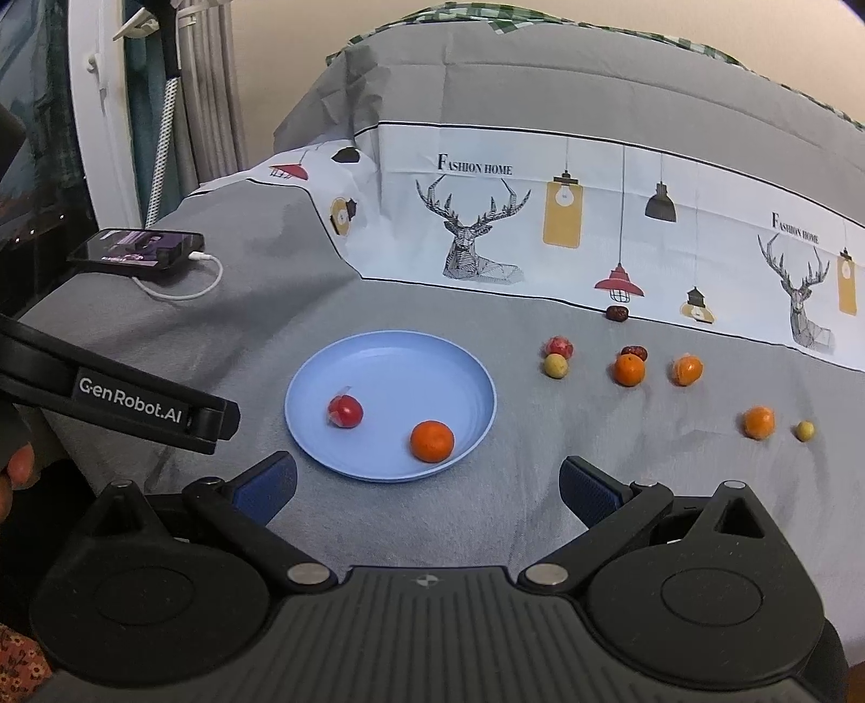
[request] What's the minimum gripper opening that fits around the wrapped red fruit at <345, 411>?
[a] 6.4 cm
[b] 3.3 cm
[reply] b
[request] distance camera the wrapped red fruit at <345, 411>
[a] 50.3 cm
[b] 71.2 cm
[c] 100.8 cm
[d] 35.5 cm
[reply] d
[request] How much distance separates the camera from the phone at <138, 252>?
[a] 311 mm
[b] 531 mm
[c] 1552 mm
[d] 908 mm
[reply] a
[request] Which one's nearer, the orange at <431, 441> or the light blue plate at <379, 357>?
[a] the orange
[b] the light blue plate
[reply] a
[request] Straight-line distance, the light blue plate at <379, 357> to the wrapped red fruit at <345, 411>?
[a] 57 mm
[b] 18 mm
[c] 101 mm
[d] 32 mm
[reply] c
